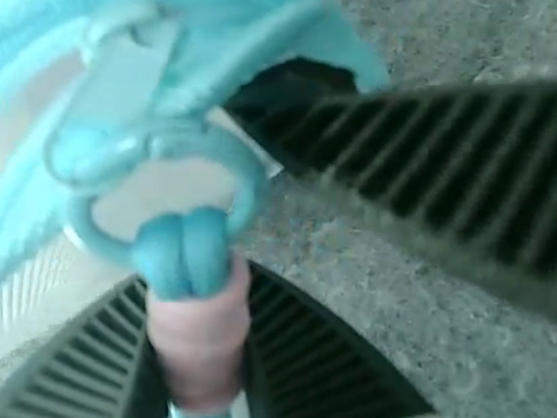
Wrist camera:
Operator: In terms of distance from the camera, by what margin does the spot at (510, 65) exceed the spot at (199, 227)? Measure in cm. Roughly is fine. Just the number.
Robot: 15
Operator: Is the spot at (386, 11) more than 14 cm from where the picture was taken? Return a boolean.
Robot: true
Operator: Please report the distance between the lens and the spot at (111, 333). Measure in cm. Roughly is fine. Just the number.
Robot: 10
Operator: Let me know the depth of the spot at (525, 358). Measure in cm. Roughly is fine. Just the number.
Robot: 24
Operator: The spot at (389, 19) — depth? Measure in cm. Roughly is fine. Just the number.
Robot: 26
